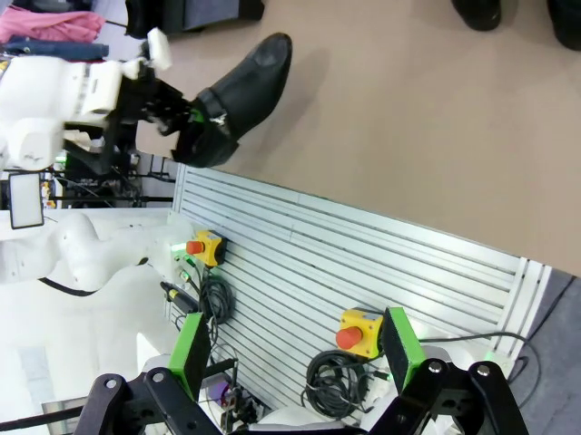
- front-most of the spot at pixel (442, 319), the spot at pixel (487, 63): the spot at pixel (487, 63)
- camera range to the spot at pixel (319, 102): 522 mm
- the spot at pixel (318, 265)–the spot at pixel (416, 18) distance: 518 mm
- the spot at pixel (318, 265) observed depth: 708 mm
